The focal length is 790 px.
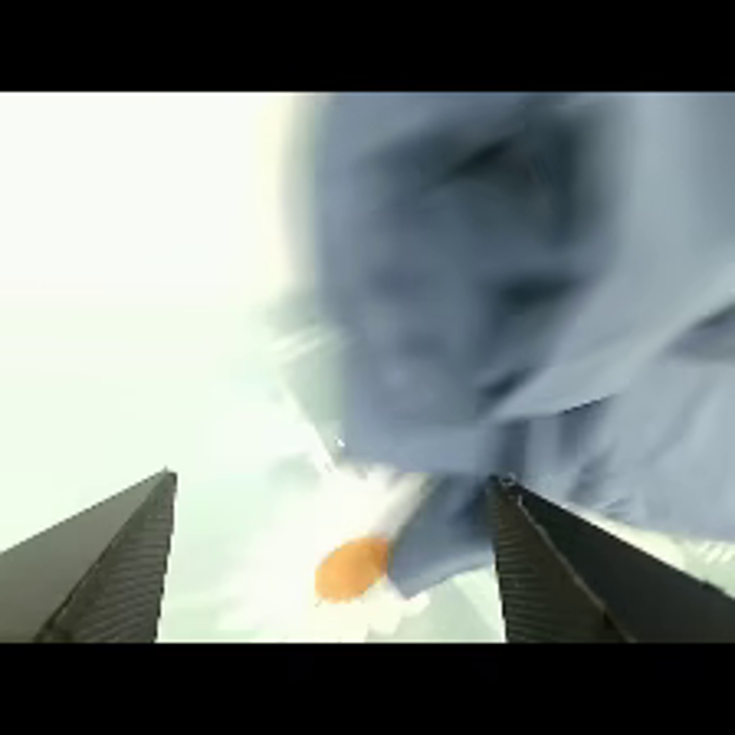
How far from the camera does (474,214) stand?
0.275m

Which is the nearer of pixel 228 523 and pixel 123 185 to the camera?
pixel 123 185

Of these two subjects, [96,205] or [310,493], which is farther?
[310,493]

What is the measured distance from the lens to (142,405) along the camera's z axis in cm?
25.0

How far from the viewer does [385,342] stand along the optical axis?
0.942 feet

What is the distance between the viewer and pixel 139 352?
0.240 metres

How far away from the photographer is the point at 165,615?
301 millimetres

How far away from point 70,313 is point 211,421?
6.3 cm

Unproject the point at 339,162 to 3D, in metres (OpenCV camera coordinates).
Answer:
(-0.001, -0.066, 0.239)

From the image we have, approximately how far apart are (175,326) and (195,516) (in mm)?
78

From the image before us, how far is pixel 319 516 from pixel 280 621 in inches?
2.22

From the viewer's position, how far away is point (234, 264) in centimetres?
24.0

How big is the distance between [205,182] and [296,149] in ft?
0.095

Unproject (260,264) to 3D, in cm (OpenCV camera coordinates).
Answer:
(-2.5, -3.6, 24.4)

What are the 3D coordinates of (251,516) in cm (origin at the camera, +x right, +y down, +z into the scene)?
(-3.4, 5.2, 29.7)

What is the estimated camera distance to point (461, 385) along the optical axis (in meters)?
0.316

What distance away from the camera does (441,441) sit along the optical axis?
1.079ft

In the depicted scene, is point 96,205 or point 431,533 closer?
point 96,205

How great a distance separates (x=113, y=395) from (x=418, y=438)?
0.130 m

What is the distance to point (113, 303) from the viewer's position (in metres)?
0.228

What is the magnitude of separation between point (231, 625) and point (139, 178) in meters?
0.190
